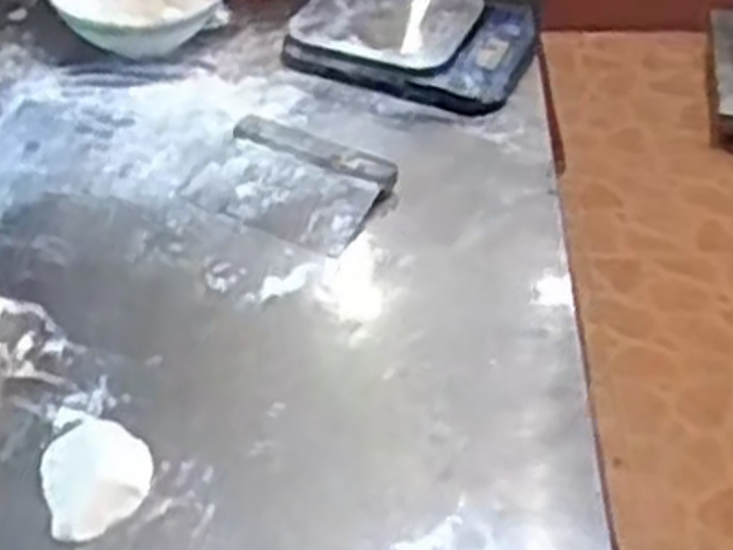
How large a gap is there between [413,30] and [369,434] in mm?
448

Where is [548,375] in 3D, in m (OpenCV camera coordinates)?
(0.122, 0.067, 0.860)

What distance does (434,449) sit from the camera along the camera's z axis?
81.0cm

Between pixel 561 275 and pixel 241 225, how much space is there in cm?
24.5

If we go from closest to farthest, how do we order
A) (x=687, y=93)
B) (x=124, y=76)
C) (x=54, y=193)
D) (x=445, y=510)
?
(x=445, y=510) < (x=54, y=193) < (x=124, y=76) < (x=687, y=93)

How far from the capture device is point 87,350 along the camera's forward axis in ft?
2.843

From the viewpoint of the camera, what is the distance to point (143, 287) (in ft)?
3.004

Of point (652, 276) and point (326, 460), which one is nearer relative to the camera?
point (326, 460)

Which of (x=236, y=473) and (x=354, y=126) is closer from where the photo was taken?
(x=236, y=473)

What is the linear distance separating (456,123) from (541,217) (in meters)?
0.130

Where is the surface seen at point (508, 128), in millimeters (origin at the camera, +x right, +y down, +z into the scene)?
(120, -124, 1080)

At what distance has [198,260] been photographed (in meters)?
0.943

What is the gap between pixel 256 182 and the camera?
3.306 feet

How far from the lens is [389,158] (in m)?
1.019

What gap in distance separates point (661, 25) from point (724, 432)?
999mm

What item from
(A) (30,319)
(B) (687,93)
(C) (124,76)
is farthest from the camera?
(B) (687,93)

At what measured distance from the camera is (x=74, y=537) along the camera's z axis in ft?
2.466

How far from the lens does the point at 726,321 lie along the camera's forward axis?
213.7cm

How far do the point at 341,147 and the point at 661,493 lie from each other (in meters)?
0.993

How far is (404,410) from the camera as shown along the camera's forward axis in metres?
0.832

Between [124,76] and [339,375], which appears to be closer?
[339,375]

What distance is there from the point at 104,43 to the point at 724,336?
4.328 feet

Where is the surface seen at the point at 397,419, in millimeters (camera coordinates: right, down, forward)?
(20, 93, 826)
